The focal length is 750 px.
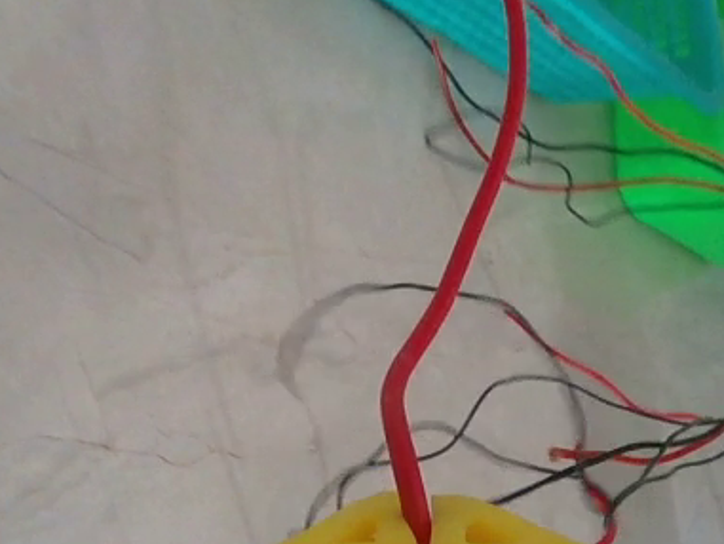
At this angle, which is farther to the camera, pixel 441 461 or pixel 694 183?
pixel 694 183

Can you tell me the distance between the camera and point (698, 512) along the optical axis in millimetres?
541

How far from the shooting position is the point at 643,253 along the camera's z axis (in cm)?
55.3

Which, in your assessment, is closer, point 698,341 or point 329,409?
point 329,409

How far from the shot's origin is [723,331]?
630 millimetres

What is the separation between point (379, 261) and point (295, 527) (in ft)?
0.42

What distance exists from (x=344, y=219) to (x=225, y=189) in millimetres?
65

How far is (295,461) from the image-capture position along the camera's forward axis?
0.31m

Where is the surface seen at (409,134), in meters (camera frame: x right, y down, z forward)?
(0.026, -0.073, 0.396)

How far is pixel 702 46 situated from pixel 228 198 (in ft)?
1.05

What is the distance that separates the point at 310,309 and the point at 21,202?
0.12 m

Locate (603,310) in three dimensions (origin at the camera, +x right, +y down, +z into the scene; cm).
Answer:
(16.5, 2.7, 49.8)

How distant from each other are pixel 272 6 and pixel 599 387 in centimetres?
30.9

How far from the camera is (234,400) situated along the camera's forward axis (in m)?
0.30

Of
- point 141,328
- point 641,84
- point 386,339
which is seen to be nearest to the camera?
point 141,328

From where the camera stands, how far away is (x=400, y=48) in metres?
0.40

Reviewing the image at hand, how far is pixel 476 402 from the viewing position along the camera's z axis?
1.287 feet

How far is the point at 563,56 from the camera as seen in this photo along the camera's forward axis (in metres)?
0.39

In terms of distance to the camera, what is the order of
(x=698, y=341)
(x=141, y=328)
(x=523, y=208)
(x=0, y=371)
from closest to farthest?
(x=0, y=371) < (x=141, y=328) < (x=523, y=208) < (x=698, y=341)

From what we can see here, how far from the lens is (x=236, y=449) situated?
293 mm

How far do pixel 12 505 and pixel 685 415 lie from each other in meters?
0.47

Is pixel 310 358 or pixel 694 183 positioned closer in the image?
pixel 310 358

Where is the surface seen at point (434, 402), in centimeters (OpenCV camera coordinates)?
(3.7, 6.5, 37.2)
